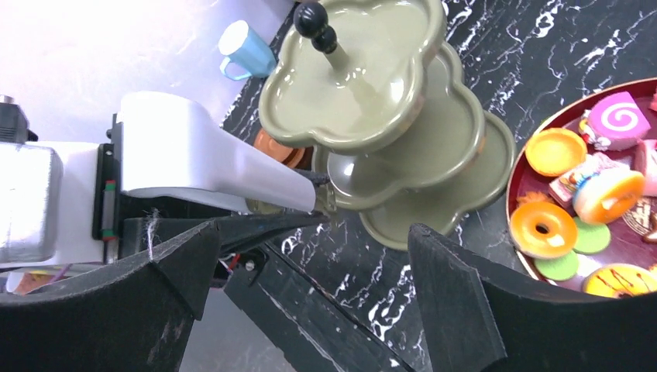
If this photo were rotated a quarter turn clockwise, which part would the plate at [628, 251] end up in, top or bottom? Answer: Bottom
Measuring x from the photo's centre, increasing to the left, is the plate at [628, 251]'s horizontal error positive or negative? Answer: Negative
